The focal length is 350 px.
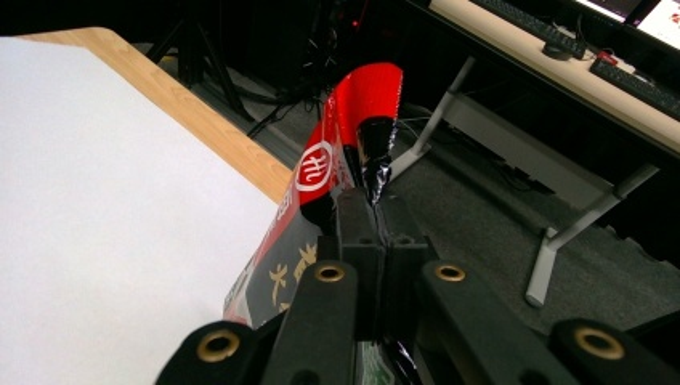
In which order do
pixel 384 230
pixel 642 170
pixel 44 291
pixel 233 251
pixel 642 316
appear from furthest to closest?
pixel 642 316 → pixel 642 170 → pixel 233 251 → pixel 44 291 → pixel 384 230

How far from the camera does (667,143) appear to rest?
31.47 inches

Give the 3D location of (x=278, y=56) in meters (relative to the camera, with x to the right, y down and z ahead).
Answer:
(-0.279, -0.618, 1.589)

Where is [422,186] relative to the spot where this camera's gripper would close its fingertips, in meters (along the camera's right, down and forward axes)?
(0.379, -0.031, 1.518)

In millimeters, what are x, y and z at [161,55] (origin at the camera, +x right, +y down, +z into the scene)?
(-711, -546, 1381)

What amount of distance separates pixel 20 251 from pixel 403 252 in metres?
0.367

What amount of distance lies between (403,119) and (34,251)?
1764mm

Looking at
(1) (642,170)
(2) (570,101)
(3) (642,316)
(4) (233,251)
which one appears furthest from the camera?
(3) (642,316)

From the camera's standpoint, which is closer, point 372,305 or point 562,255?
point 372,305

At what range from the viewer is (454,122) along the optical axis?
61.94 inches

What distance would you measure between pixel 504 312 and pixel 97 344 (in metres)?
0.322

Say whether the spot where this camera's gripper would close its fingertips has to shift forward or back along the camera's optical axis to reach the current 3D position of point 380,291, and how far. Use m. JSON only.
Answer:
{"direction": "back", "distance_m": 0.031}

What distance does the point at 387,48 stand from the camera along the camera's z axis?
1.695 meters

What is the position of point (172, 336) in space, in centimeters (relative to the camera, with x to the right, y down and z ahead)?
(-14.2, 12.2, 29.5)

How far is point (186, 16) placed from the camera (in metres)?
1.353

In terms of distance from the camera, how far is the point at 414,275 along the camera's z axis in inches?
3.13

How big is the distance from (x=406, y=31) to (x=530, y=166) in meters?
0.771

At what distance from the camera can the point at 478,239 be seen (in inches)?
59.42

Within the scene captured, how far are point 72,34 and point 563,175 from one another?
1.613m

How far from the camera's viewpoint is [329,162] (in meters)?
0.132

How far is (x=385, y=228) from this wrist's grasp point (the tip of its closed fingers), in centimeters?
2.6

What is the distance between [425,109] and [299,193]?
1.952m

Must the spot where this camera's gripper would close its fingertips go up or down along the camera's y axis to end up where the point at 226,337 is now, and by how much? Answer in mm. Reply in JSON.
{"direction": "down", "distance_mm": 17}

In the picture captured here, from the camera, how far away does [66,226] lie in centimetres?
32.6

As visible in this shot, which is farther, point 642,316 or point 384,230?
point 642,316

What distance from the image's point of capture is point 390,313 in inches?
3.18

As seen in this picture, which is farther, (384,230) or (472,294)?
(384,230)
